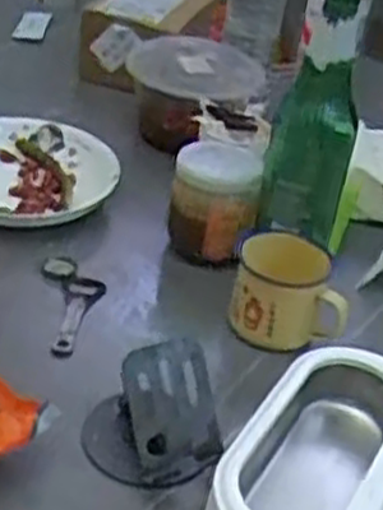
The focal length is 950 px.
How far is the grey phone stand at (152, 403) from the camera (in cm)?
61.6
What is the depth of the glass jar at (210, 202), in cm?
82.1
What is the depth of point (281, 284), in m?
0.716
